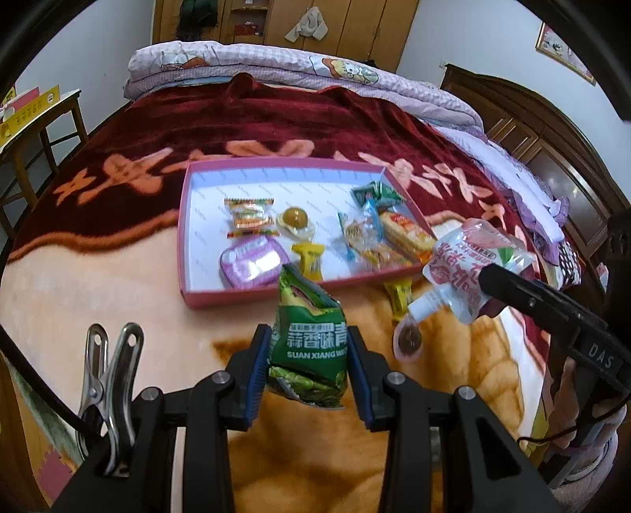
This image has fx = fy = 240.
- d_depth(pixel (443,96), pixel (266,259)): 723 mm
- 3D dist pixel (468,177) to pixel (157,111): 847 mm
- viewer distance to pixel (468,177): 506 mm
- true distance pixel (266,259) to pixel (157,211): 149 mm
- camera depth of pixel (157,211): 235 mm
